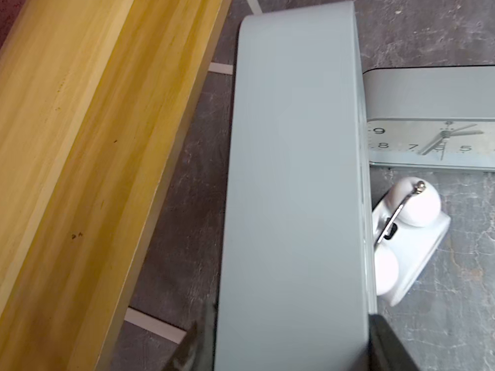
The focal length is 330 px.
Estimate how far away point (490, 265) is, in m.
0.295
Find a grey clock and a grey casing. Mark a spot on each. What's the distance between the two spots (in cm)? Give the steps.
Grey clock: at (448, 116), depth ≈ 23.8 cm
Grey casing: at (297, 277), depth ≈ 8.9 cm
Offset across the image ≈ 12.3 cm
Depth offset = 23.8 - 8.9 = 14.9 cm
Total distance = sqrt(offset across the image^2 + depth offset^2) = sqrt(12.3^2 + 14.9^2) = 19.3 cm
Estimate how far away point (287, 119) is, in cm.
10.5
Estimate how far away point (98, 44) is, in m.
0.260
